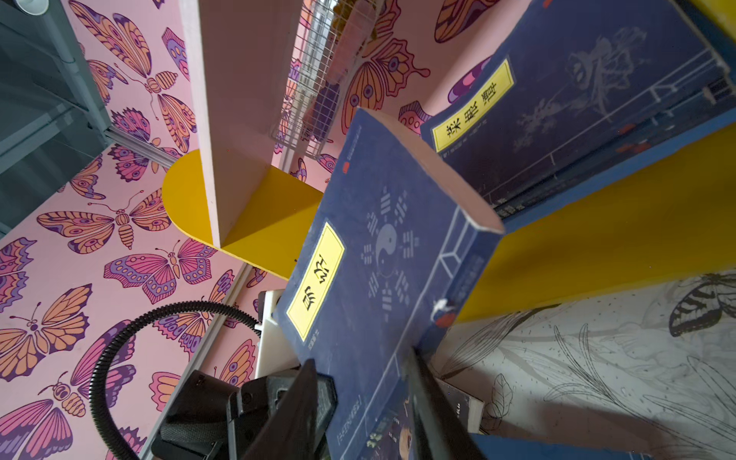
the surface at (64, 186) distance from the surface at (133, 132)	22.8 centimeters
range to the surface at (313, 266)	19.6 centimeters
distance camera to the surface at (543, 138)	17.2 centimeters
the surface at (403, 378) distance from lens	10.9 centimeters
the surface at (357, 329) camera distance	14.5 centimeters
depth to the surface at (133, 132)	81.8 centimeters
viewer distance to the surface at (393, 350)	11.5 centimeters
measured depth of the surface at (64, 186)	73.6 centimeters
